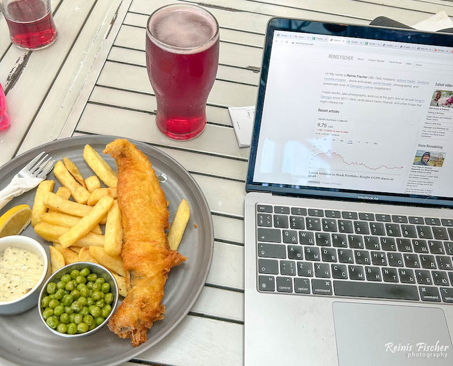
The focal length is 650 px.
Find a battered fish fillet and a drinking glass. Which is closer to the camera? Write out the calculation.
Battered fish fillet: at (141, 242), depth ≈ 69.6 cm
Drinking glass: at (181, 66), depth ≈ 76.6 cm
Compare the depths: 69.6 < 76.6
Closer: battered fish fillet
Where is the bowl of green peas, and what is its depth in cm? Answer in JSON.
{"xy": [78, 299], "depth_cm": 67.4}
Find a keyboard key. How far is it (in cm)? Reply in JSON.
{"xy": [375, 290], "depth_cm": 72.4}
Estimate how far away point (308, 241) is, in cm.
75.1
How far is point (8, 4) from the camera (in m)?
0.92
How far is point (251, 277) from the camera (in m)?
0.72
